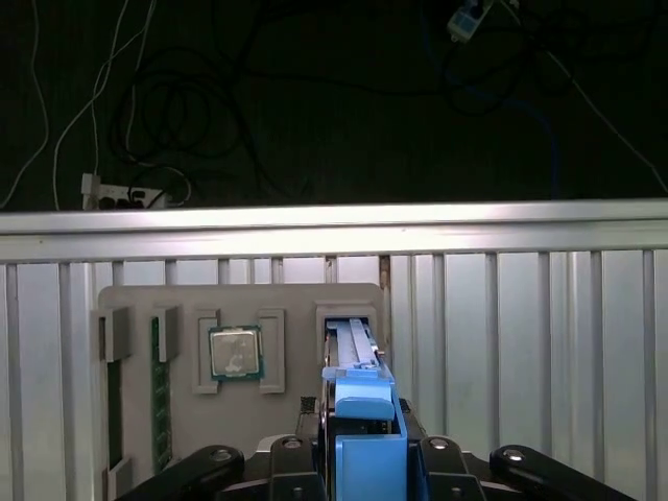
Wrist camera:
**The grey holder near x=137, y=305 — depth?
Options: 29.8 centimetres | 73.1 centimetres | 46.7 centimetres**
29.8 centimetres

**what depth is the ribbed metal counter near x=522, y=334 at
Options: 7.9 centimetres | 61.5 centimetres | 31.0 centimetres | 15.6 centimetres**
31.0 centimetres

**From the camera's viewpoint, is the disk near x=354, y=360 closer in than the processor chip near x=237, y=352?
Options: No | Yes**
Yes

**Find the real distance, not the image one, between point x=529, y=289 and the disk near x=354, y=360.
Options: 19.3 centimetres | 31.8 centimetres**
19.3 centimetres

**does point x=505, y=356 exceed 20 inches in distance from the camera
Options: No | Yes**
No

